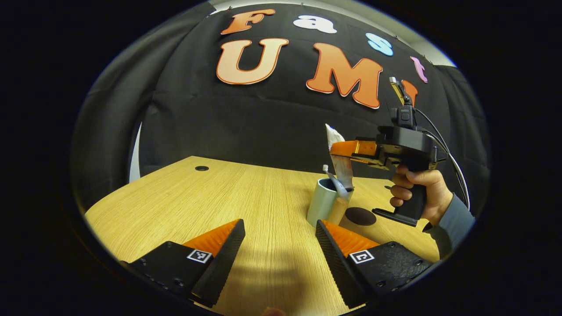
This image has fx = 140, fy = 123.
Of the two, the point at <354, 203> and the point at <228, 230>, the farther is the point at <354, 203>.
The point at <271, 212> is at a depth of 13 inches.
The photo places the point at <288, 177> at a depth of 23 inches.
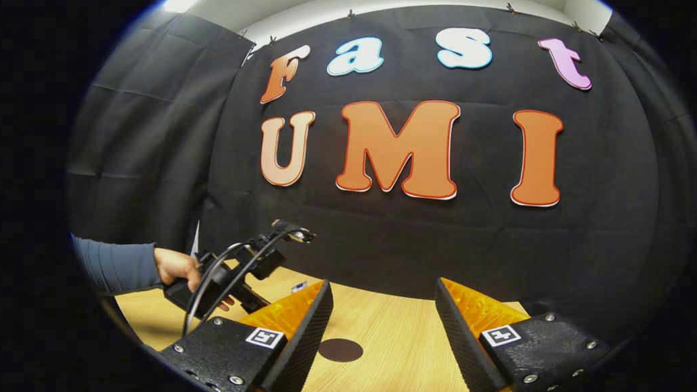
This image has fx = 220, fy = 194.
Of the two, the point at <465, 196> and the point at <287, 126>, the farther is the point at <287, 126>.
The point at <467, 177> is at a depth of 18 inches.
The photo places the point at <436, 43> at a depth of 19 inches.
